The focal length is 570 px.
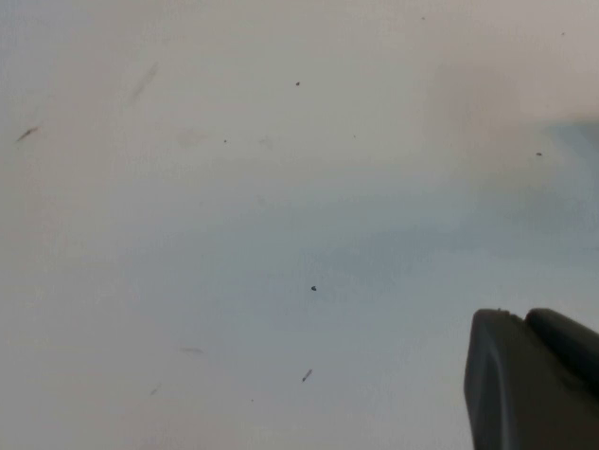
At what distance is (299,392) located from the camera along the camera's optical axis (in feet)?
0.75

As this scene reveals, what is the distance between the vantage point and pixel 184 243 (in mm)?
287

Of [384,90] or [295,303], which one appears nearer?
[295,303]

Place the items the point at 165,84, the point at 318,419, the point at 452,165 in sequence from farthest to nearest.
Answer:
the point at 165,84 > the point at 452,165 > the point at 318,419

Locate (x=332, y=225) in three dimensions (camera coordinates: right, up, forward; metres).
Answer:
(0.016, 0.000, 0.281)

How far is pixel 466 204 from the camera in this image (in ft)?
0.91

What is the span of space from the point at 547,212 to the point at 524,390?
210 millimetres

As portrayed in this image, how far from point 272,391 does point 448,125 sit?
177mm

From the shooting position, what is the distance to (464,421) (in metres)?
0.21

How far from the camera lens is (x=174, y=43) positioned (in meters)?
0.43

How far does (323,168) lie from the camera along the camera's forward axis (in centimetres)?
31.0

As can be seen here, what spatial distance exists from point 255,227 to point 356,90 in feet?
0.40

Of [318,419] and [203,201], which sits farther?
[203,201]

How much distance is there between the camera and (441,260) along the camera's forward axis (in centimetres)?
26.0

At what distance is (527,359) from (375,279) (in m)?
0.17

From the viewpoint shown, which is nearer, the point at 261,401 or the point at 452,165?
the point at 261,401

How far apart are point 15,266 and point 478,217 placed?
0.762 feet

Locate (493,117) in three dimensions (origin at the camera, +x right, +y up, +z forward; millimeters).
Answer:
(107, 59, 318)

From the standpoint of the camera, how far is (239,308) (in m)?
0.26

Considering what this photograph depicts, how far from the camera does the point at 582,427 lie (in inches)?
2.82

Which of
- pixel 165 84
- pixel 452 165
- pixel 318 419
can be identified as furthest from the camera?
pixel 165 84

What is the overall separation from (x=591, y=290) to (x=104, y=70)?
1.121 feet

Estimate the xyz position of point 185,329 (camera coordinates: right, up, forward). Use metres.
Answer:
(-0.050, -0.046, 0.253)
